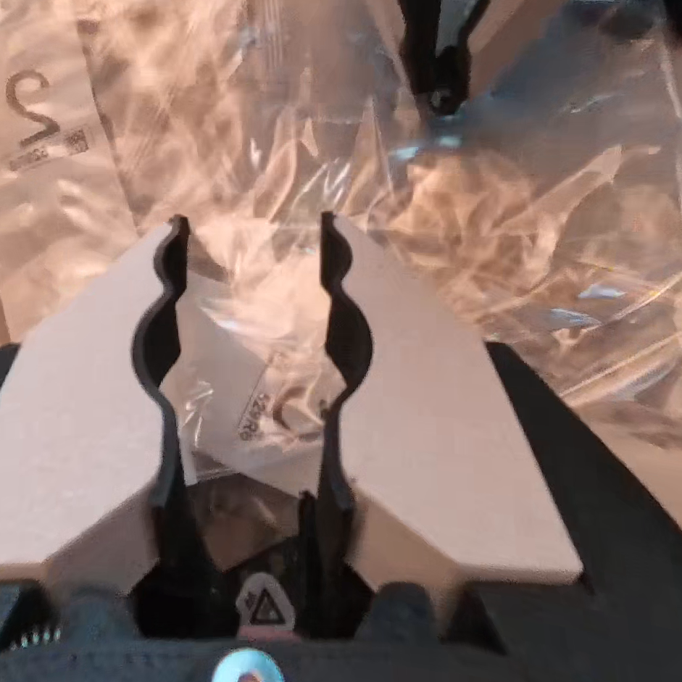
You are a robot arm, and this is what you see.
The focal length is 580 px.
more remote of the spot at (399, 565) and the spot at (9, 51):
The spot at (9, 51).
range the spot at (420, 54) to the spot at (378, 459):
100 millimetres.
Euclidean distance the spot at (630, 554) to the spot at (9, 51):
185 millimetres.
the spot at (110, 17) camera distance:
156 millimetres.
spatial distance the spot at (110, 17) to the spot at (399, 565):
166 millimetres.
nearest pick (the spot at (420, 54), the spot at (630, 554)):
The spot at (630, 554).
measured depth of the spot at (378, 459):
77 millimetres.
